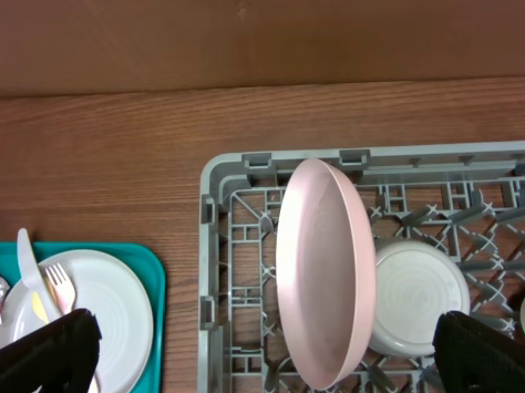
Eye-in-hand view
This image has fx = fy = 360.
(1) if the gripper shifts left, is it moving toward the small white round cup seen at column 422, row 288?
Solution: No.
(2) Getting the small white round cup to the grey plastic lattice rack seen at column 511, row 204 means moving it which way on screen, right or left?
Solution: Right.
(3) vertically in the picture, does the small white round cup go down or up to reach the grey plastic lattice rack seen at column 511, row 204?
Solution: Up.
